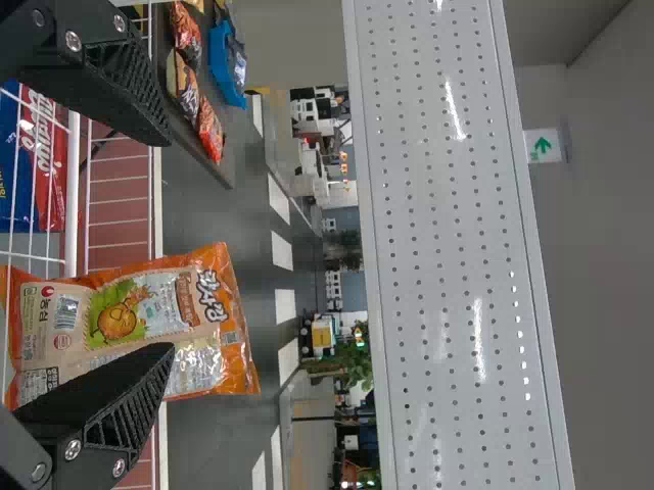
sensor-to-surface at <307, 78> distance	2.49 m.
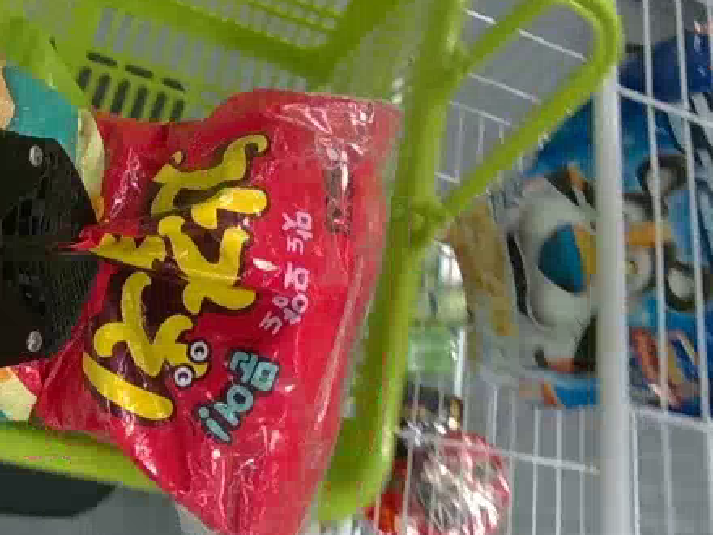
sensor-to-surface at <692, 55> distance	0.44 m.
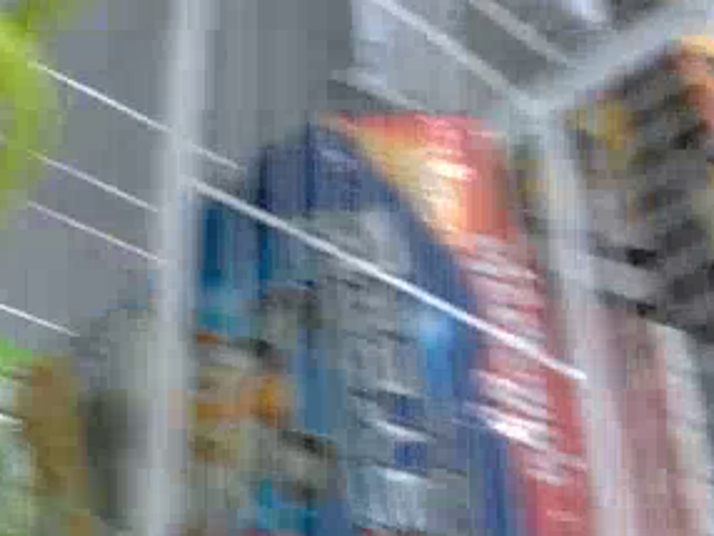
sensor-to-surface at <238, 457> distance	0.47 m.
